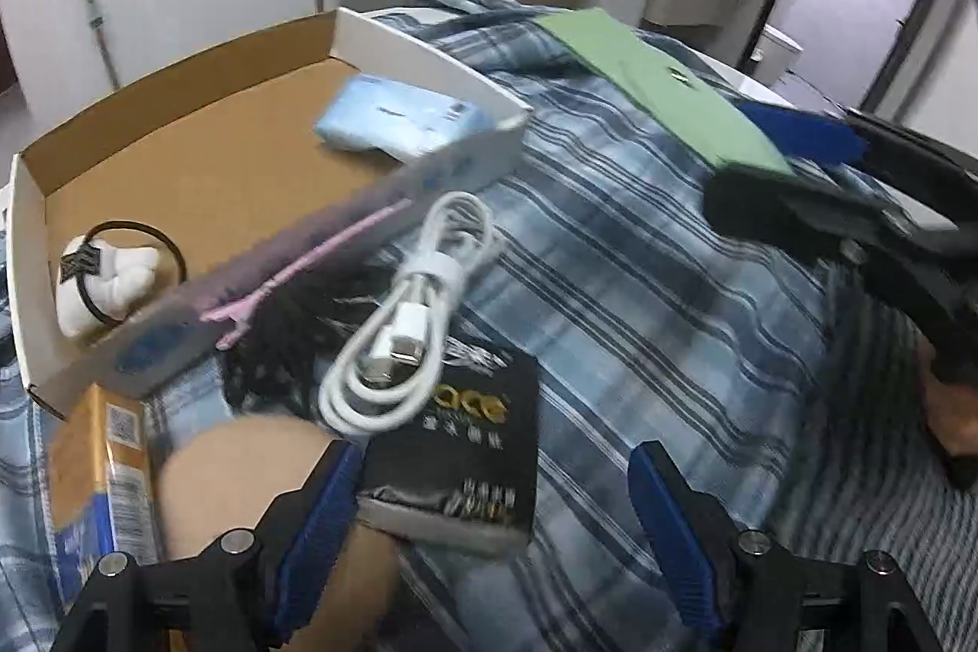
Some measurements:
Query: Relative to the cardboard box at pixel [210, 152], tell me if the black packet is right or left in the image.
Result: Right.
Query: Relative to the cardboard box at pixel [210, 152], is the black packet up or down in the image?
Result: Down.
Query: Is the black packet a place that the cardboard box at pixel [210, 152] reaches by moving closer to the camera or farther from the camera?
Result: Closer.
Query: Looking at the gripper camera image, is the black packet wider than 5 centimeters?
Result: No.
